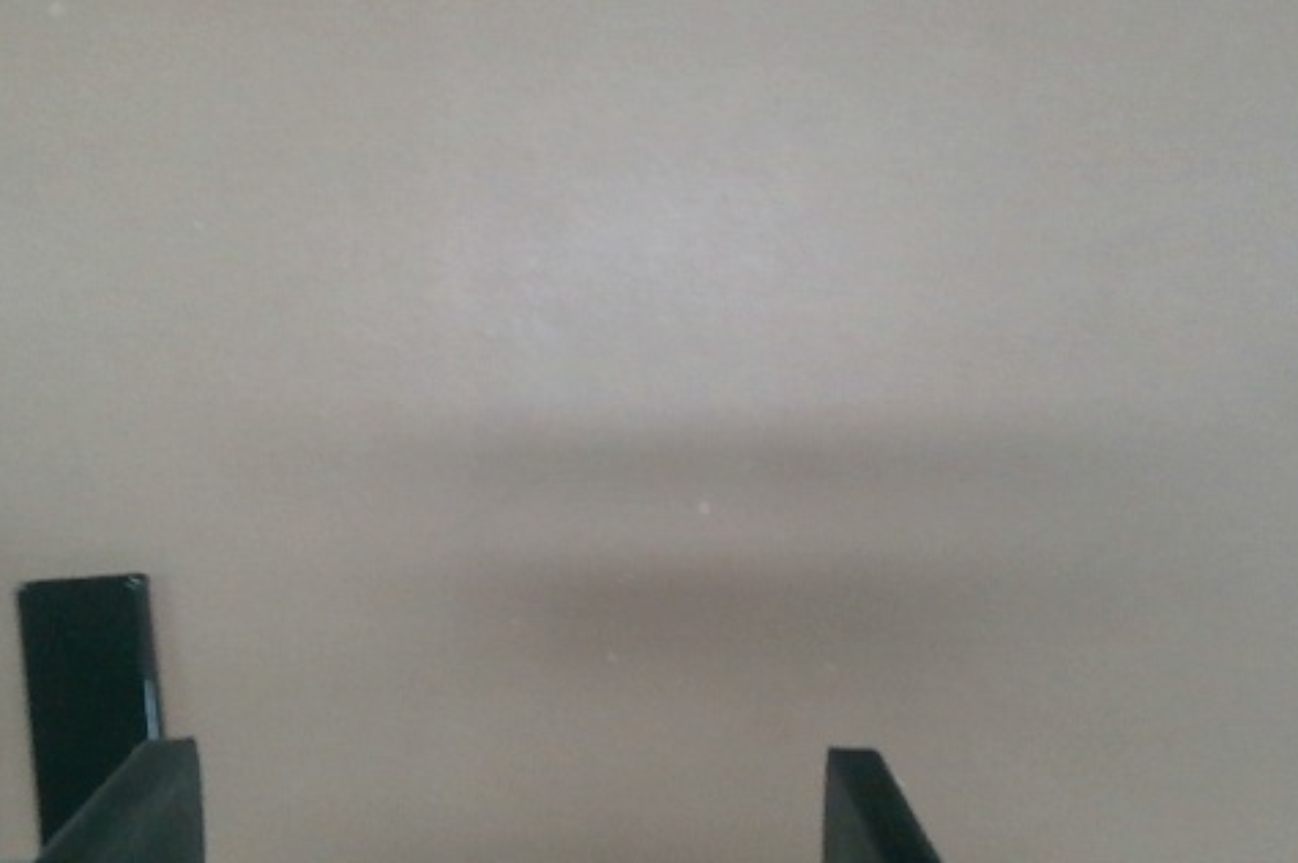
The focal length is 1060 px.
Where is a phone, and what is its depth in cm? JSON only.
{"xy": [72, 678], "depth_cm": 57.3}
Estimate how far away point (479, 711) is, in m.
0.563
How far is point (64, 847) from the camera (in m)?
0.120
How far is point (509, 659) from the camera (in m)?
0.561
